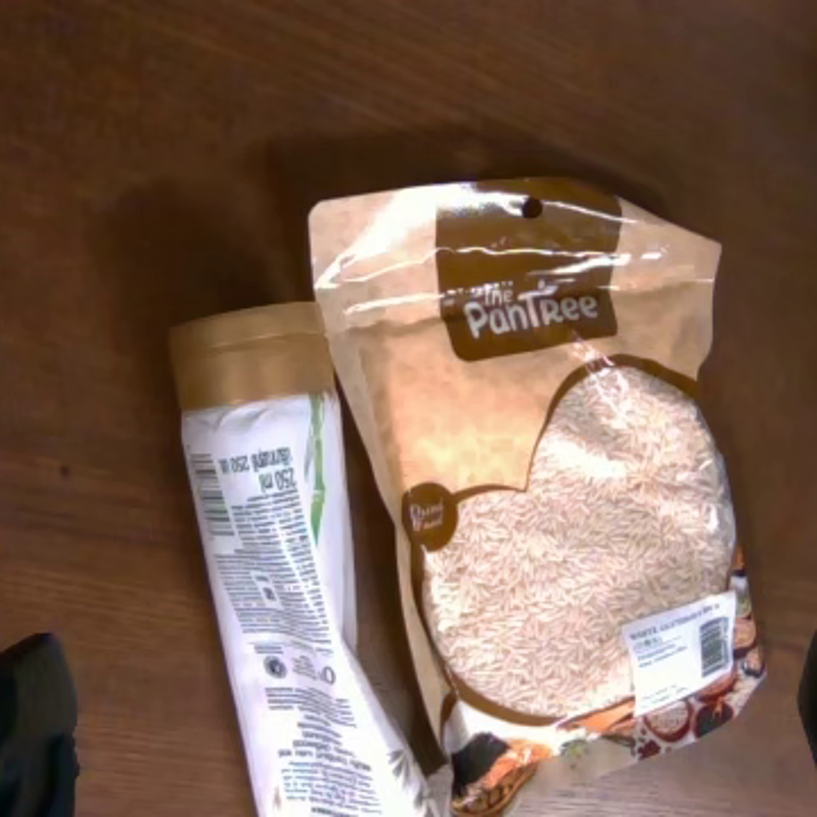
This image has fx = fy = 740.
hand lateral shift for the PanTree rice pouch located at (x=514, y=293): Right: 3 cm.
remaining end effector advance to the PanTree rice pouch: 19 cm.
